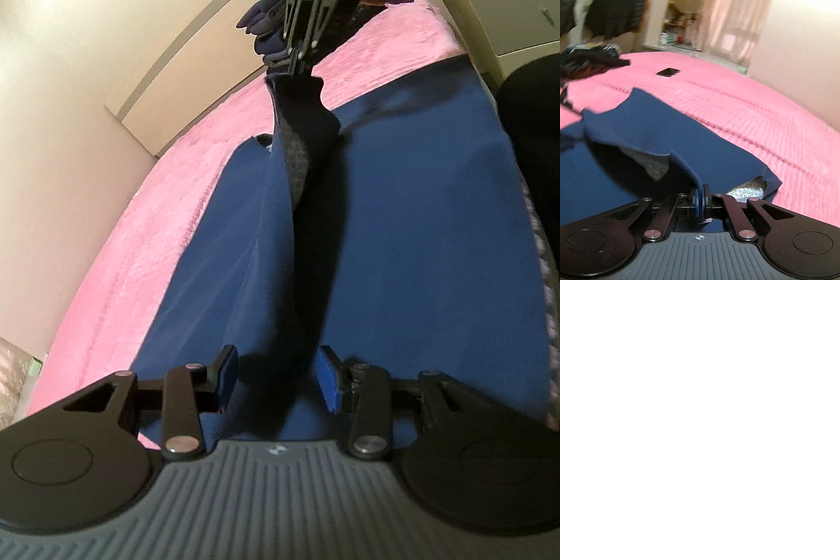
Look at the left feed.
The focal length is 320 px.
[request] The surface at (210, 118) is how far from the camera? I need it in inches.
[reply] about 43.9 inches
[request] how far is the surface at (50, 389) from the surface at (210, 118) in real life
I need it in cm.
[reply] about 108.9 centimeters
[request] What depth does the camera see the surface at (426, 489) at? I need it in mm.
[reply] about 45 millimeters
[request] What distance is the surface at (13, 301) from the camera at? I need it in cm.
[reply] about 105.2 centimeters
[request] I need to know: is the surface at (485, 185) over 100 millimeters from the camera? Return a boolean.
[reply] true
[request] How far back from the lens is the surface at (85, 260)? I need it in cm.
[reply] about 132.4 centimeters
